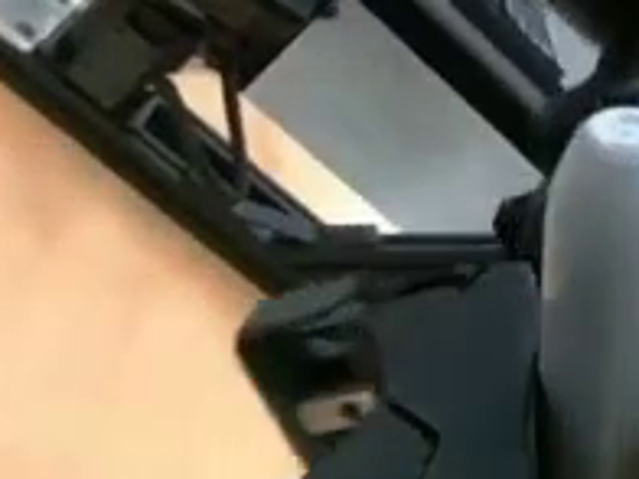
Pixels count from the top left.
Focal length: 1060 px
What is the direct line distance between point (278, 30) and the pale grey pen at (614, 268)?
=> About 46.3 cm.
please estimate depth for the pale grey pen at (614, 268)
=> About 7.3 cm.
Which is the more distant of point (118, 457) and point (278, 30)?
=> Point (278, 30).
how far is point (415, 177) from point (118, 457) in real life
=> About 259.5 cm.
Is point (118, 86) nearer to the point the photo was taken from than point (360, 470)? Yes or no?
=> No.
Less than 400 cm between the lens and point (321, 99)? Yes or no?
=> Yes.
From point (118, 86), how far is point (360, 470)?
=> About 49.0 cm.
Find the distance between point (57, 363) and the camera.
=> About 44.3 cm.
